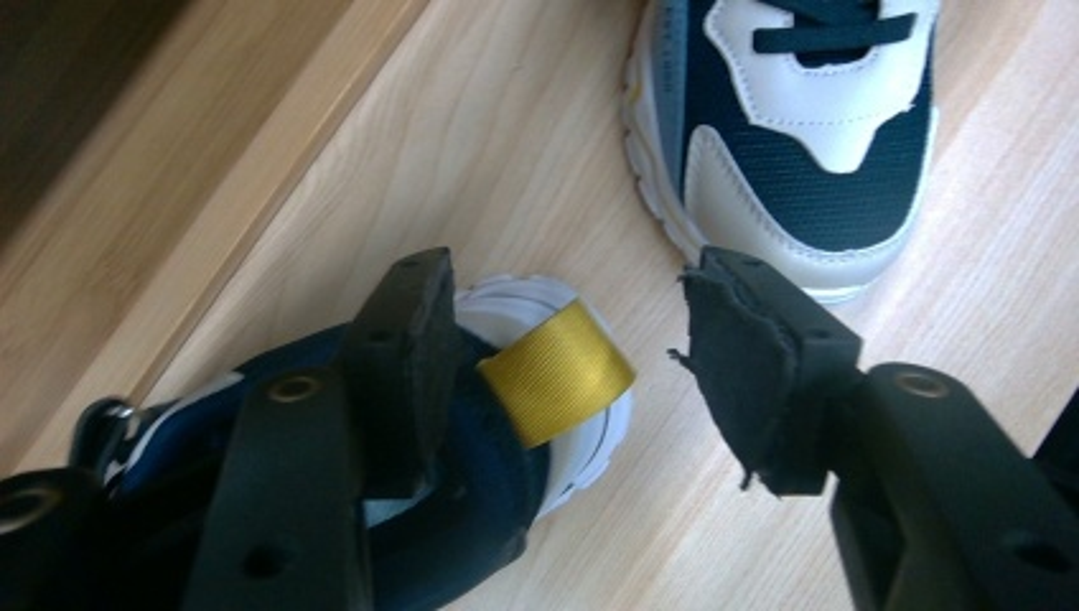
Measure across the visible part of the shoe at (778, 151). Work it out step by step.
Actual size ≈ 9.0 cm
Endpoints: (627, 151), (927, 151)
Size in the image = 927 − 627 = 300 px
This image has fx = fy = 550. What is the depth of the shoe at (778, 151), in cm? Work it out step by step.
Distance = focal length × actual size ÷ size in the image = 550 × 9.0 ÷ 300 = 16.5 cm
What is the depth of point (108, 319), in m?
0.211
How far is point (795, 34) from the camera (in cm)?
14.6
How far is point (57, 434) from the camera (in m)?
0.206
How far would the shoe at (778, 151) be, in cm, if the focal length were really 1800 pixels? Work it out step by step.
Distance = focal length × actual size ÷ size in the image = 1800 × 9.0 ÷ 300 = 54.0 cm
